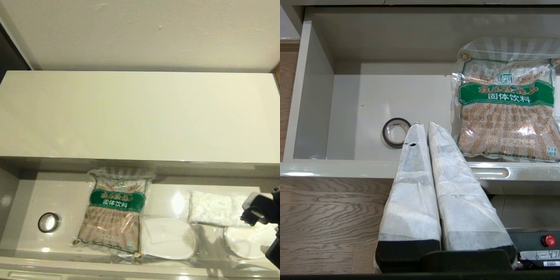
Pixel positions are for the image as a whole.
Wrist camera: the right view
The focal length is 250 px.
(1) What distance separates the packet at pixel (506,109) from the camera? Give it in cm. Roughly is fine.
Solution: 52 cm.
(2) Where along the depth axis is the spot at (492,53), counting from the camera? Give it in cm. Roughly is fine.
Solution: 55 cm.
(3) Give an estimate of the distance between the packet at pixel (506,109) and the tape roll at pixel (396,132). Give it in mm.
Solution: 235 mm.
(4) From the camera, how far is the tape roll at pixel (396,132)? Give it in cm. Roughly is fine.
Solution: 56 cm.
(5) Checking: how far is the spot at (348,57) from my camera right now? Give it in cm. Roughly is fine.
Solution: 59 cm.
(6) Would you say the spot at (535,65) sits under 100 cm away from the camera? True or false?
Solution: True.
